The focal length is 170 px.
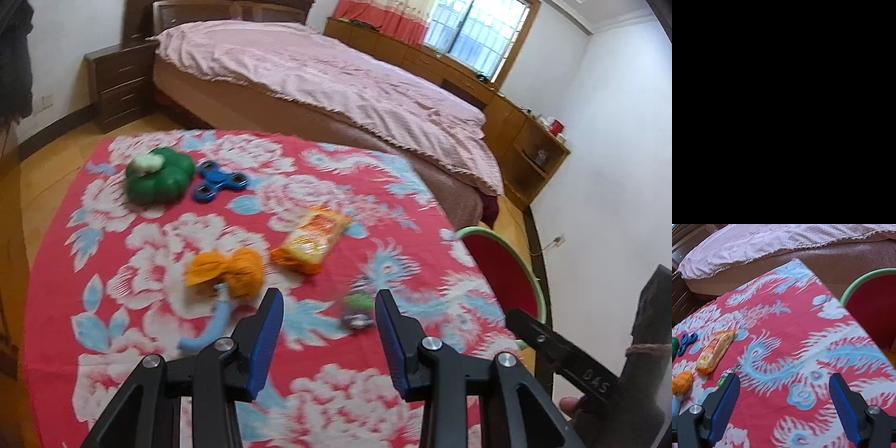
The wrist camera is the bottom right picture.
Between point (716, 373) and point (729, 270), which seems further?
point (729, 270)

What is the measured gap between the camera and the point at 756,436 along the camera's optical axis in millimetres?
182

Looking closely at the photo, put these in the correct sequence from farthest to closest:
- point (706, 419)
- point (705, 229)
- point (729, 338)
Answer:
point (705, 229)
point (729, 338)
point (706, 419)

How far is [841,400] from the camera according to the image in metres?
0.092

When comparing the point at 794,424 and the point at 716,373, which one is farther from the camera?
the point at 716,373

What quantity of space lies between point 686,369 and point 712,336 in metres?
0.091

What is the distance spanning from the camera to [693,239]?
1.709m

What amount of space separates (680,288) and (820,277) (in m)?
1.504

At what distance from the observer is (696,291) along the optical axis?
1563 millimetres

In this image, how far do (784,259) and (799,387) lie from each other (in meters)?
0.730

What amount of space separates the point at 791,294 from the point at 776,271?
13.0 centimetres

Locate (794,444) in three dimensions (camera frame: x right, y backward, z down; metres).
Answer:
(0.011, -0.161, 0.118)

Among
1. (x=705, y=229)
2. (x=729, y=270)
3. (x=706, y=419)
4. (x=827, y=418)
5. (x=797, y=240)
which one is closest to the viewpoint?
(x=706, y=419)

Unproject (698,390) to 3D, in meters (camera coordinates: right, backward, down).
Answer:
(-0.150, -0.267, 0.097)

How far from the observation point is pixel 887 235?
0.479 meters

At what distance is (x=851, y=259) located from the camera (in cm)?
60.9

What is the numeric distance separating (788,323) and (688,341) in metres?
0.259

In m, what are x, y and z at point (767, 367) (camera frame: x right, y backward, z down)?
(-0.024, -0.244, 0.045)

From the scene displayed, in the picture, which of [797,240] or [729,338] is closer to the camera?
[729,338]

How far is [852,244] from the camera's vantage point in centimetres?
58.3

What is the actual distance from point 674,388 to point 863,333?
12.53 inches

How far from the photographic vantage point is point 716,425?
7.3 centimetres

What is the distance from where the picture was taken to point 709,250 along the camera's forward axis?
141.1 cm
